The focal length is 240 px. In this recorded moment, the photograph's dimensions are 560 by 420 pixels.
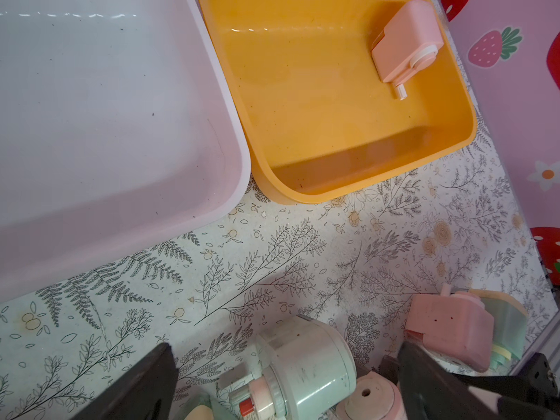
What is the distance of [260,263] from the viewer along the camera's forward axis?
25.7cm

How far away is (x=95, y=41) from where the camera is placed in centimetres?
24.5

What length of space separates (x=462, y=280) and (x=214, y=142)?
0.407 meters

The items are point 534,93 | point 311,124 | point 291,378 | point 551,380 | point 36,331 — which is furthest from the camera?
point 534,93

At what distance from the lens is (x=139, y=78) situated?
25.2 cm

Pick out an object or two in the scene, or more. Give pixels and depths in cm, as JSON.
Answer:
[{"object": "pink neighbour", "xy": [449, 334], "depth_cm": 25.0}, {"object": "half-hidden mint sharpener", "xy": [508, 328], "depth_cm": 26.0}]

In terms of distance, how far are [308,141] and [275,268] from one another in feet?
0.510

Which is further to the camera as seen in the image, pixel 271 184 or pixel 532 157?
pixel 532 157

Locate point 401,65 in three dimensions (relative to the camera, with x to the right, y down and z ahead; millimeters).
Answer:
(173, -190, 328)

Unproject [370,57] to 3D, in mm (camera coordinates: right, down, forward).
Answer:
(144, -224, 368)

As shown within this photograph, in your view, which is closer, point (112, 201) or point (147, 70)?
point (112, 201)

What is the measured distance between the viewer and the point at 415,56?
0.308 metres

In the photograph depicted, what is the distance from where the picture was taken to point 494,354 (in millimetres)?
260

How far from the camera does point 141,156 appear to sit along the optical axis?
0.784ft

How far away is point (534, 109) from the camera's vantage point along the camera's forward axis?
44.3 cm

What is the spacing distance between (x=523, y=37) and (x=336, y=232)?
545 mm

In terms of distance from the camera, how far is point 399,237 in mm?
325

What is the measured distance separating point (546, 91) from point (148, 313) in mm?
724
